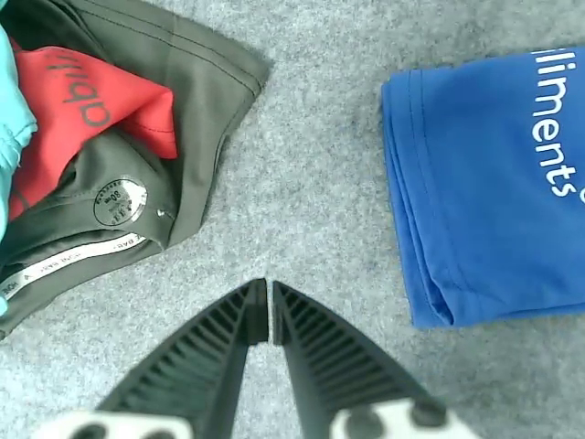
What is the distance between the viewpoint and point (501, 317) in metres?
0.227

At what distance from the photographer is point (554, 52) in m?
0.212

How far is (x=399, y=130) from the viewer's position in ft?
0.745

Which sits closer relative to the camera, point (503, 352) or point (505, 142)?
point (505, 142)

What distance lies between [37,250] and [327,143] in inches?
6.82

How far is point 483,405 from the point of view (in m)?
0.250

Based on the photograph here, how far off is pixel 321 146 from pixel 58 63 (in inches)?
5.62

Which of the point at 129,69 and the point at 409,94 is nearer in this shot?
the point at 409,94

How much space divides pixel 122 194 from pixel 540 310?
0.773 feet

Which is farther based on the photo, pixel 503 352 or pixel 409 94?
pixel 503 352

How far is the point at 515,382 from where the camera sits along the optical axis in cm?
24.7

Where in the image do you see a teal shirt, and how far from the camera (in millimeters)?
[14, 119], 179 millimeters

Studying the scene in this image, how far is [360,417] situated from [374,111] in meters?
0.197

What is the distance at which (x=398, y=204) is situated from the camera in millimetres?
233

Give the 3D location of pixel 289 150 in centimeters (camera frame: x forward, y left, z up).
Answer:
(24.7, 0.1, 4.2)

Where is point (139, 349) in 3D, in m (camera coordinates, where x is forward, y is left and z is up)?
(0.267, 0.098, -0.083)

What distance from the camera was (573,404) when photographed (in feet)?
0.804

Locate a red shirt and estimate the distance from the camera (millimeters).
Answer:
[100,110], 198 millimeters

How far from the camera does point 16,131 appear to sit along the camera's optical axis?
0.179 meters

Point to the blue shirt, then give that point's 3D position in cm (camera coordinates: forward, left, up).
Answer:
(494,183), at (22.5, -11.1, 2.0)

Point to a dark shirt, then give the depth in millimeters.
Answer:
(183, 101), 244 millimeters
